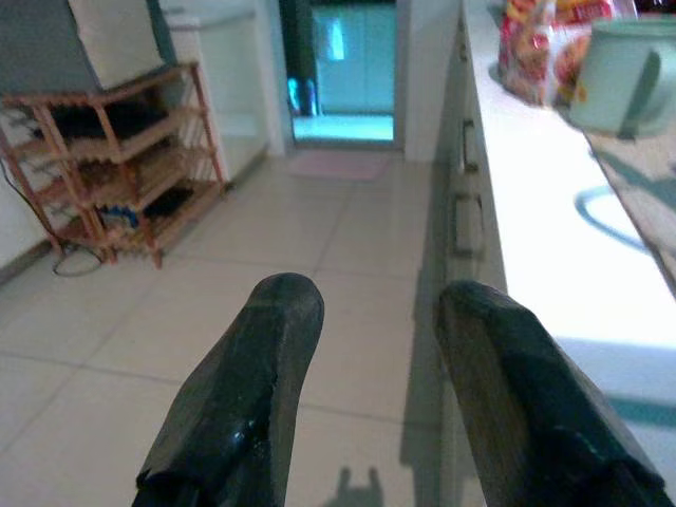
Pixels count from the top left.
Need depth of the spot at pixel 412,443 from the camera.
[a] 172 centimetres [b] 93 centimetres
[b] 93 centimetres
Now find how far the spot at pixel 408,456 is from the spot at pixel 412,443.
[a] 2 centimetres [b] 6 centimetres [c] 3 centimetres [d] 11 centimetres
[c] 3 centimetres
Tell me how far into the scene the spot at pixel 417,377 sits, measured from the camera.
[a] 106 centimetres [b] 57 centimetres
[a] 106 centimetres
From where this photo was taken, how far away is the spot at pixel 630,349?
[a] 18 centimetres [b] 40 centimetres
[a] 18 centimetres
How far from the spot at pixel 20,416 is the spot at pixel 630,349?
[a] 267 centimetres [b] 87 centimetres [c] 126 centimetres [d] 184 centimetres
[c] 126 centimetres
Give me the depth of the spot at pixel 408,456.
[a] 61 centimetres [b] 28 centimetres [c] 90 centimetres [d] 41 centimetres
[c] 90 centimetres
